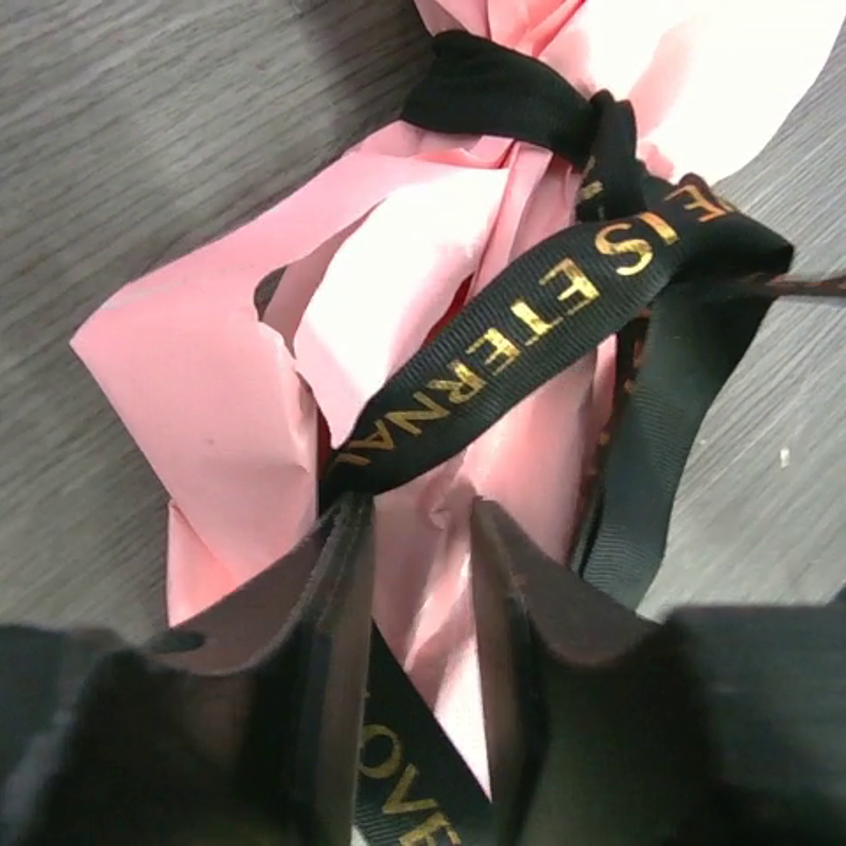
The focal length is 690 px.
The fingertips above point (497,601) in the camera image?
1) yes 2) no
1) yes
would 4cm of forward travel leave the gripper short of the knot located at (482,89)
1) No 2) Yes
2) Yes
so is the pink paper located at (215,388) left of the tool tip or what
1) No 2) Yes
2) Yes
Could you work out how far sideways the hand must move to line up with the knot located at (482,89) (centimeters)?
1.3cm to the right.
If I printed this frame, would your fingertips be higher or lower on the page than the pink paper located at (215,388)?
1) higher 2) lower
2) lower
